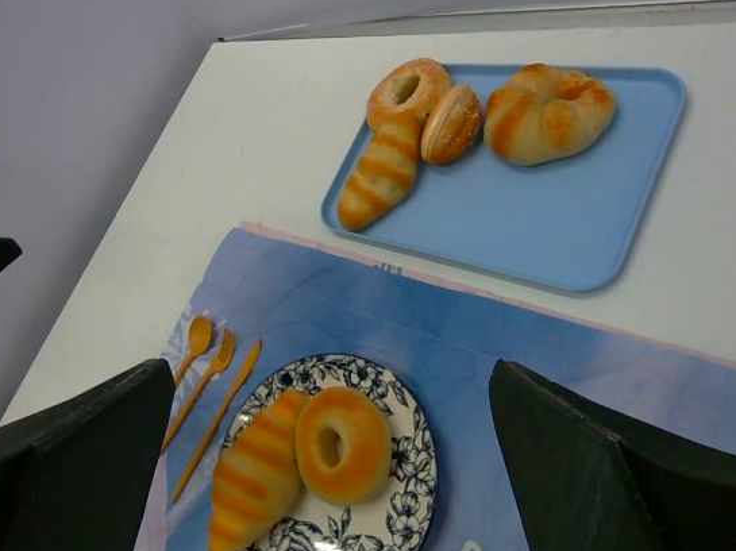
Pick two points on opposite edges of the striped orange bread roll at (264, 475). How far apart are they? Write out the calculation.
Physical span: about 7.1 cm
Edges: (215, 471), (299, 478)
Span in the image = sqrt((299 - 215)^2 + (478 - 471)^2) = 84 px
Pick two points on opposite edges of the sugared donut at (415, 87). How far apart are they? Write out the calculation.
Physical span: about 9.3 cm
Edges: (375, 128), (439, 64)
Span in the image = sqrt((439 - 375)^2 + (128 - 64)^2) = 91 px
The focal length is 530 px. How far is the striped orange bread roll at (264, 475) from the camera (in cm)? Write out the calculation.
Distance = focal length * physical span / span in the image = 530 * 7.1 / 84 = 44.8 cm
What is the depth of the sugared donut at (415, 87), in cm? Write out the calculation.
Distance = focal length * physical span / span in the image = 530 * 9.3 / 91 = 54.2 cm
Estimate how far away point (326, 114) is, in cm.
65.8
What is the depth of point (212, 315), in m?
0.62
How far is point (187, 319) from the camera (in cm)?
63.4
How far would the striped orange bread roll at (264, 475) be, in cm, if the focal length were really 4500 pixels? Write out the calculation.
Distance = focal length * physical span / span in the image = 4500 * 7.1 / 84 = 380.4 cm
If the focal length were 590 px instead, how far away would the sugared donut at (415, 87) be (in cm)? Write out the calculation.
Distance = focal length * physical span / span in the image = 590 * 9.3 / 91 = 60.3 cm
